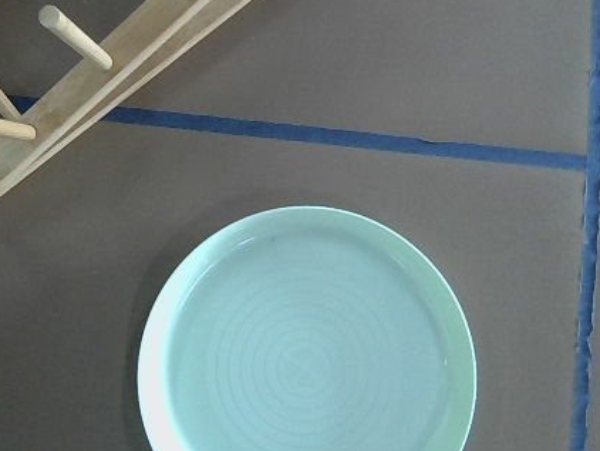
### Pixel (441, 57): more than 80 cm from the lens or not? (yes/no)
No

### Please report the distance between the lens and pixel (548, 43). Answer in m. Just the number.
0.409

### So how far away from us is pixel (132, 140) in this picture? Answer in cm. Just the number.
39.0

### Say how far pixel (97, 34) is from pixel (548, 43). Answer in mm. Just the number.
275

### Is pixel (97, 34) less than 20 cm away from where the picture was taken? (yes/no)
No

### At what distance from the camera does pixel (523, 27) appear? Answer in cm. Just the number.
40.8

